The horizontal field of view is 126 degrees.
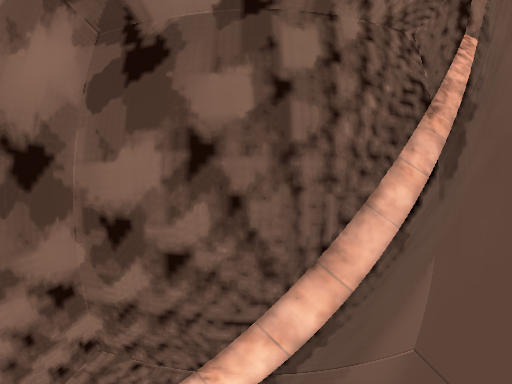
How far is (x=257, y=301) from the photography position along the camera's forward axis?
0.806 ft

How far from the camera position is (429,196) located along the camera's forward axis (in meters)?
0.207

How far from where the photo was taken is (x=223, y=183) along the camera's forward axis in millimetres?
87

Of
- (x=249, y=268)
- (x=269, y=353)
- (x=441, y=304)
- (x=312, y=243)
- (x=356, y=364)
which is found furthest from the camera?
(x=269, y=353)

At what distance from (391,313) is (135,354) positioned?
0.520 ft

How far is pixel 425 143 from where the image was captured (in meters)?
0.423

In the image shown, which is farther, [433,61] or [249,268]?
[433,61]

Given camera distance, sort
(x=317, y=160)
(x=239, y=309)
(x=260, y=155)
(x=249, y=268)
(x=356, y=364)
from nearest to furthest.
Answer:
(x=356, y=364) → (x=260, y=155) → (x=317, y=160) → (x=249, y=268) → (x=239, y=309)

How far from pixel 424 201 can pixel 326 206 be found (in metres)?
0.137

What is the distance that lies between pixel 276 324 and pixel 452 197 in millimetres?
313

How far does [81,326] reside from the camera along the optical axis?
0.070m

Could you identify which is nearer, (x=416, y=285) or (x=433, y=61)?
(x=416, y=285)

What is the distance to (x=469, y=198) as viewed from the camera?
67mm

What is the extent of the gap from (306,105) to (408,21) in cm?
14.0

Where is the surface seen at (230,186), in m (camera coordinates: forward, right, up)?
(0.091, -0.010, 0.002)

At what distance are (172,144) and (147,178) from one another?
0.040 feet

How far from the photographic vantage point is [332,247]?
14.46 inches

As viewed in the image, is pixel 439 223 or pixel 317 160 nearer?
pixel 439 223

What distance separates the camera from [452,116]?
0.442m

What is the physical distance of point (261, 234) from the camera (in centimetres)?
14.0

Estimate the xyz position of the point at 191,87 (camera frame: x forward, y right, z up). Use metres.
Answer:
(0.055, -0.017, 0.027)

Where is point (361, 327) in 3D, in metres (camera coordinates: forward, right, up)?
(0.100, 0.056, -0.071)

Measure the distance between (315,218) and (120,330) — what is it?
17.4 cm
